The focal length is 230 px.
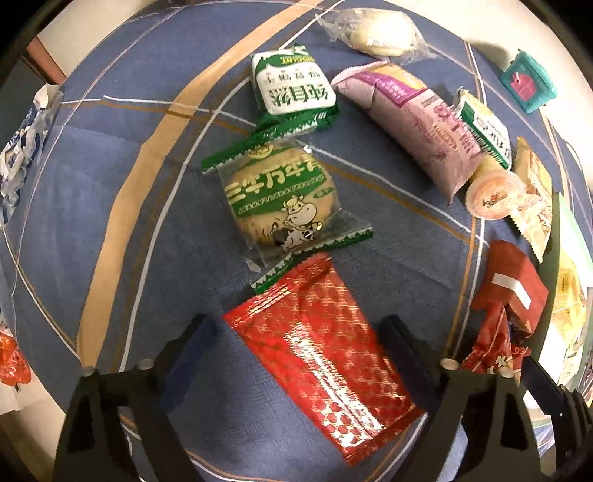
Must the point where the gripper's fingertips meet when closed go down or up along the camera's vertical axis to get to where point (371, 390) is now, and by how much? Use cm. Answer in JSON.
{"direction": "down", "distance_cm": 3.3}

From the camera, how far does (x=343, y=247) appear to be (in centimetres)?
10.5

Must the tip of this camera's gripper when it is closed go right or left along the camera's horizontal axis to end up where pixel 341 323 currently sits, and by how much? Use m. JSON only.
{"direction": "right", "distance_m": 0.021}

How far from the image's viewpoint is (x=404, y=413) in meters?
0.09

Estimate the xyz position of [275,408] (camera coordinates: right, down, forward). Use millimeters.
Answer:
(-10, 76, 94)

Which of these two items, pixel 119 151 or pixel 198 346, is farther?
pixel 119 151

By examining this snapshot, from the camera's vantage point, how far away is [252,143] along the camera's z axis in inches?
3.86

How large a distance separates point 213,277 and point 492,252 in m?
0.17

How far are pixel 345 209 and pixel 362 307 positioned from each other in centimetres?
4.8

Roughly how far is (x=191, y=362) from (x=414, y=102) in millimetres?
162

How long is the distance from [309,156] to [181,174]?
0.07 meters

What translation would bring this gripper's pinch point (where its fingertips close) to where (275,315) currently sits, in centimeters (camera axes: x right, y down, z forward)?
(-0.9, -0.7, -3.1)

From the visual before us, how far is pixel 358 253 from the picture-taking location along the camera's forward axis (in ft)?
0.35

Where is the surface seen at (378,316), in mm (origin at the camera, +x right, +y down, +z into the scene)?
(40, 30, 102)

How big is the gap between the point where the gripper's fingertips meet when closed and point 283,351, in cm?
3.5

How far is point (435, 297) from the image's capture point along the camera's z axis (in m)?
0.10

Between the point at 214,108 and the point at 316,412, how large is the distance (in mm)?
183

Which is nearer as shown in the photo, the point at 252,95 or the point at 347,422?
the point at 347,422

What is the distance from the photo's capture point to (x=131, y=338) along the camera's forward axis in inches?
3.82

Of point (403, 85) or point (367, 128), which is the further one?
point (367, 128)

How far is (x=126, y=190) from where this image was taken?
0.11 meters

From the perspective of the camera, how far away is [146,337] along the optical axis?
0.10 meters

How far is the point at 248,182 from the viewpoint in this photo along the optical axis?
0.09 meters

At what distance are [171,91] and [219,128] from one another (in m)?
0.07

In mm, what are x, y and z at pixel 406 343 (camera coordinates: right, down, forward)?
(45, 36, 80)
